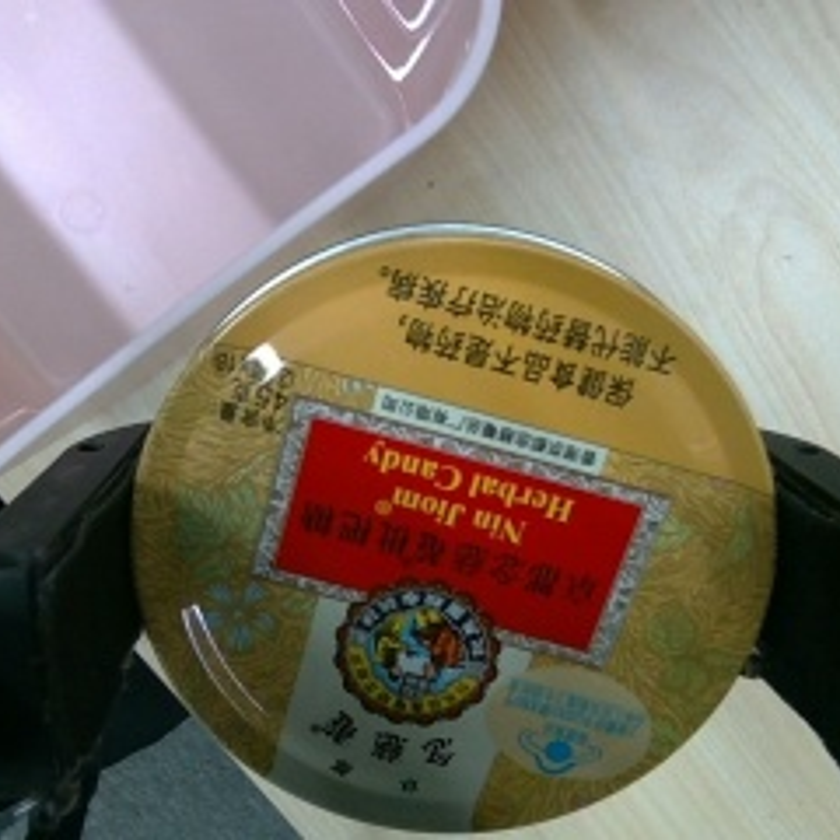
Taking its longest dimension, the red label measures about 3 cm.
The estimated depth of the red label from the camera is 7 cm.
